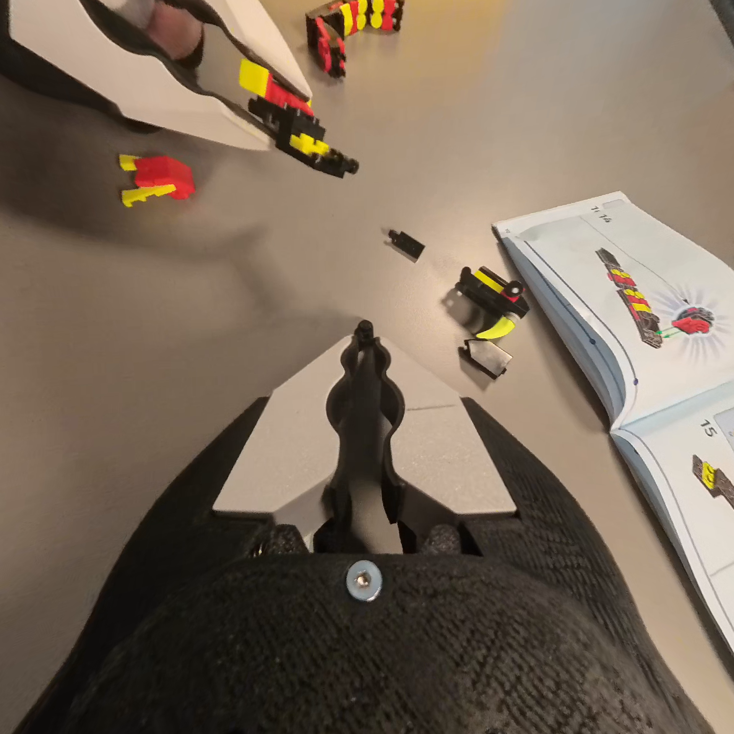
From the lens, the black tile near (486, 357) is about 0.153 m away.
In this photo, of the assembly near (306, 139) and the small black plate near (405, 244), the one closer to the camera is the assembly.
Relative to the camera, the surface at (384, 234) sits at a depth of 0.177 m.
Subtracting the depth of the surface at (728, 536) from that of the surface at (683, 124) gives 0.095 m.
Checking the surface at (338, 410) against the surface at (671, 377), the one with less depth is the surface at (338, 410).
